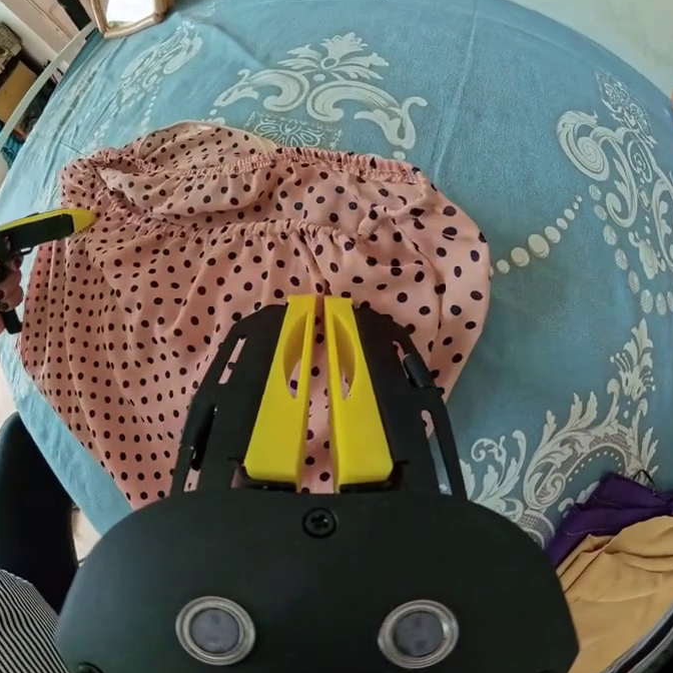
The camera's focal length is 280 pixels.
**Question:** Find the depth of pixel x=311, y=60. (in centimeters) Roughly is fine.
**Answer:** 28 centimetres.

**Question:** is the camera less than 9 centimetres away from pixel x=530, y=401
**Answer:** No.

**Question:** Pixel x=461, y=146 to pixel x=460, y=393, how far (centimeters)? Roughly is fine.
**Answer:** 25 centimetres.

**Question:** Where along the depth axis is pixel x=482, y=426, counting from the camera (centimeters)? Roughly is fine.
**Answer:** 22 centimetres.

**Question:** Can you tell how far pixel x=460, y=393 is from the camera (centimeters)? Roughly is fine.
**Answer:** 23 centimetres.

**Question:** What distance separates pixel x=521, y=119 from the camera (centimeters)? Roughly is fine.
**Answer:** 23 centimetres.

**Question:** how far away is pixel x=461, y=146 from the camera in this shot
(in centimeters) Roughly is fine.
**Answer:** 24 centimetres.

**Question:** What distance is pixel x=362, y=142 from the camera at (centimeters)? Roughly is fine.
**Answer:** 26 centimetres.

